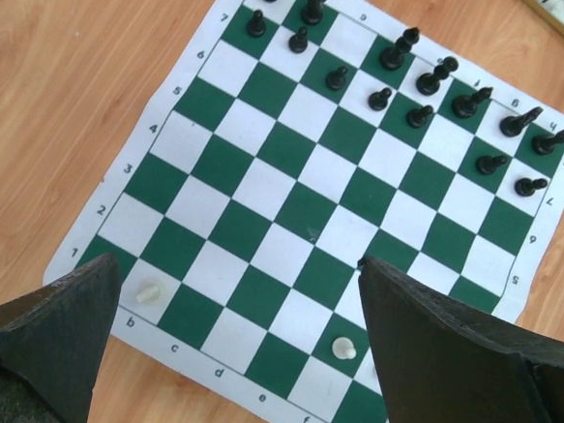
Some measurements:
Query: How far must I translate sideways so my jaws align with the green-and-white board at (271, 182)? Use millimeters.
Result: right: 23
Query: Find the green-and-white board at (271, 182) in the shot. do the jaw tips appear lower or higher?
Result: lower
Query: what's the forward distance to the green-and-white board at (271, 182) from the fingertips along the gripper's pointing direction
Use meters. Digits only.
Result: 0.146
